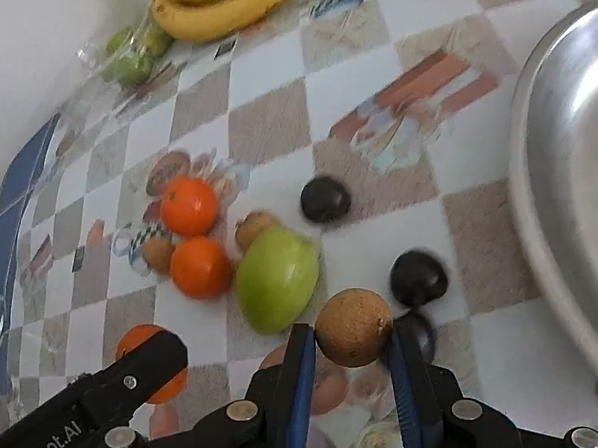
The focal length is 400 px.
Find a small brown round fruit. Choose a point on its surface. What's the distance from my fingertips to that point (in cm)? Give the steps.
Where the fingertips would meet: pixel (350, 343), depth ~ 12.9 cm
Small brown round fruit: pixel (355, 321), depth ~ 12.0 cm
Ahead = object depth - fingertip depth = 12.0 - 12.9 = -0.9 cm
Right of the fingertips ~ 0.1 cm
Down from the fingertips ~ -0.9 cm
Distance = sqrt(ahead**2 + right**2 + down**2) = sqrt((-0.9)**2 + 0.1**2 + (-0.9)**2) = 1.3 cm
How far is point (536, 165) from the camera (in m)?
0.153
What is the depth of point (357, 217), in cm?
20.9
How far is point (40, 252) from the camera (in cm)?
36.1
